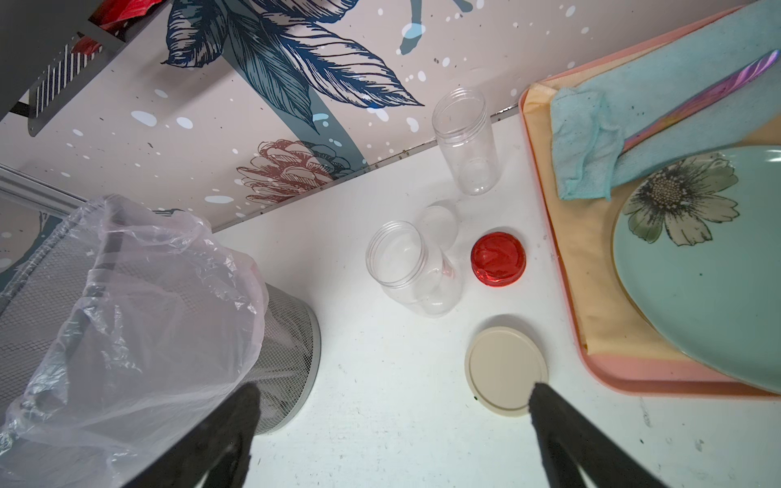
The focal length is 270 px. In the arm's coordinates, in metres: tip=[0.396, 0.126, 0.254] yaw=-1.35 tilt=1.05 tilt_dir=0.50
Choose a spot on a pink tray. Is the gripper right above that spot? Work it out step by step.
Pink tray: pixel (630, 375)
Spot straight below the gripper: (491, 406)
Gap right in the picture ≈ 0.124 m
Gap up in the picture ≈ 0.022 m
Picture right, in the arm's axes = (cos(yaw), sin(yaw)) = (cos(-1.35), sin(-1.35)) = (0.219, -0.976)
Picture up, in the arm's axes = (-sin(yaw), cos(yaw)) = (0.976, 0.219)
Move = gap right · picture right + gap up · picture up = 0.124 · (0.219, -0.976) + 0.022 · (0.976, 0.219) = (0.049, -0.116) m
Target = tip + move = (0.396, 0.126) + (0.049, -0.116) = (0.445, 0.010) m
Distance to move = √(0.049² + (-0.116)²) = 0.126 m
Lined up (within 0.02 m)? 0.126 ≥ 0.02, so no
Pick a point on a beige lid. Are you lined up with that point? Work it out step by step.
Beige lid: pixel (505, 363)
Spot straight below the gripper: (491, 406)
Gap right in the picture ≈ 0.021 m
Gap up in the picture ≈ 0.036 m
Picture right, in the arm's axes = (cos(yaw), sin(yaw)) = (cos(-1.35), sin(-1.35)) = (0.219, -0.976)
Picture up, in the arm's axes = (-sin(yaw), cos(yaw)) = (0.976, 0.219)
Move = gap right · picture right + gap up · picture up = 0.021 · (0.219, -0.976) + 0.036 · (0.976, 0.219) = (0.040, -0.013) m
Target = tip + move = (0.396, 0.126) + (0.040, -0.013) = (0.436, 0.113) m
Distance to move = √(0.040² + (-0.013)²) = 0.042 m
Lined up (within 0.02 m)? 0.042 ≥ 0.02, so no
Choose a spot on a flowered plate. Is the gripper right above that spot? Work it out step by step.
Flowered plate: pixel (698, 224)
Spot straight below the gripper: (491, 406)
Gap right in the picture ≈ 0.214 m
Gap up in the picture ≈ 0.139 m
Picture right, in the arm's axes = (cos(yaw), sin(yaw)) = (cos(-1.35), sin(-1.35)) = (0.219, -0.976)
Picture up, in the arm's axes = (-sin(yaw), cos(yaw)) = (0.976, 0.219)
Move = gap right · picture right + gap up · picture up = 0.214 · (0.219, -0.976) + 0.139 · (0.976, 0.219) = (0.183, -0.178) m
Target = tip + move = (0.396, 0.126) + (0.183, -0.178) = (0.579, -0.052) m
Distance to move = √(0.183² + (-0.178)²) = 0.255 m
Lined up (within 0.02 m)? 0.255 ≥ 0.02, so no
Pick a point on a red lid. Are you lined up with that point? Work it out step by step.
Red lid: pixel (497, 251)
Spot straight below the gripper: (491, 406)
Gap right in the picture ≈ 0.034 m
Gap up in the picture ≈ 0.153 m
Picture right, in the arm's axes = (cos(yaw), sin(yaw)) = (cos(-1.35), sin(-1.35)) = (0.219, -0.976)
Picture up, in the arm's axes = (-sin(yaw), cos(yaw)) = (0.976, 0.219)
Move = gap right · picture right + gap up · picture up = 0.034 · (0.219, -0.976) + 0.153 · (0.976, 0.219) = (0.157, 0.000) m
Target = tip + move = (0.396, 0.126) + (0.157, 0.000) = (0.553, 0.126) m
Distance to move = √(0.157² + 0.000²) = 0.157 m
Lined up (within 0.02 m)? 0.157 ≥ 0.02, so no
